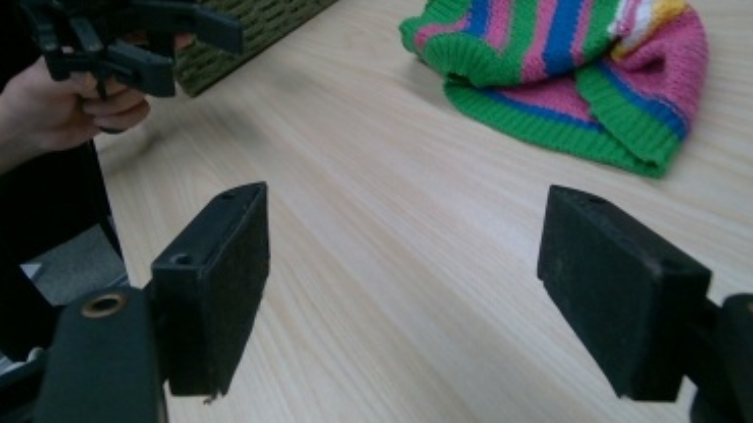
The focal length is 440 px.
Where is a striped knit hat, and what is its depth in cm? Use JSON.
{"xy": [566, 51], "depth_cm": 22.6}
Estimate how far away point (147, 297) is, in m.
0.066
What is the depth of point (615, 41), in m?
0.223
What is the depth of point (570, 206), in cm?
8.9
